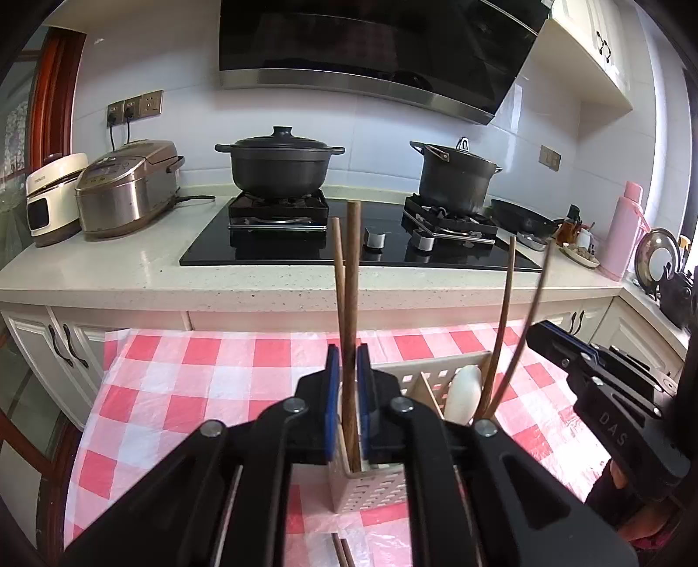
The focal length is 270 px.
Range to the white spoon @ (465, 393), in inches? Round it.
Looking through the camera, the white spoon @ (465, 393) is about 8 inches away.
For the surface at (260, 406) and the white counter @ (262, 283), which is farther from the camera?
From the camera's viewpoint, the farther of the surface at (260, 406) and the white counter @ (262, 283) is the white counter @ (262, 283).
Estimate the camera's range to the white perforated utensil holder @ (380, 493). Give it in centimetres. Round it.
Seen from the camera, the white perforated utensil holder @ (380, 493) lies at a depth of 16 centimetres.
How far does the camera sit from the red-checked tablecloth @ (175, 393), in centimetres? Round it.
The distance between the lens and the red-checked tablecloth @ (175, 393) is 29 centimetres.
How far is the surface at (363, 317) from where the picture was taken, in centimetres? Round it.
The estimated depth of the surface at (363, 317) from the camera is 43 centimetres.
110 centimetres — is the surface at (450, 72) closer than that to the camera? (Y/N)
Y
